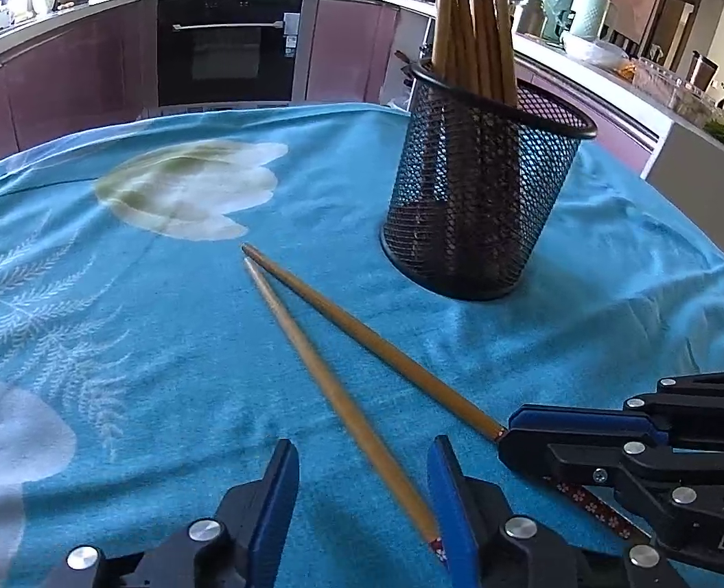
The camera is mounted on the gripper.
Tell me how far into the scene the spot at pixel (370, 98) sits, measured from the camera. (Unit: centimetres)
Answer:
about 215.8 cm
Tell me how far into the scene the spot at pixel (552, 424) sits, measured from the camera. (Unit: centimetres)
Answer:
about 12.0 cm
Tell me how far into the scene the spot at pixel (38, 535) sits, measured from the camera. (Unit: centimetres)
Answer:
about 8.4 cm
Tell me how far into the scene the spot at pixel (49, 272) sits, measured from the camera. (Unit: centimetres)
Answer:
about 16.4 cm
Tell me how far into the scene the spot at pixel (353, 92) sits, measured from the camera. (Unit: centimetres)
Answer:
about 219.1 cm
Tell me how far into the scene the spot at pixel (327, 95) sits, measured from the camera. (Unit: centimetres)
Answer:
about 216.6 cm
